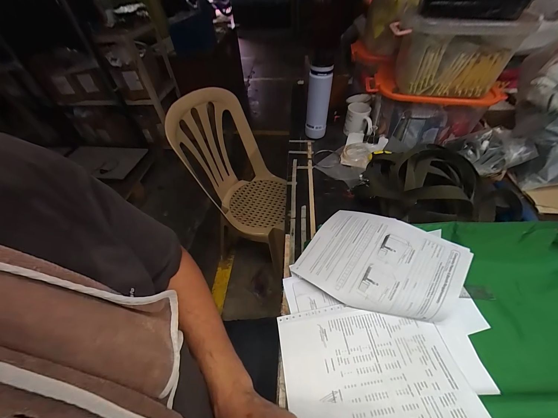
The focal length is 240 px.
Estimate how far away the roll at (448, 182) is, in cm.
53.3
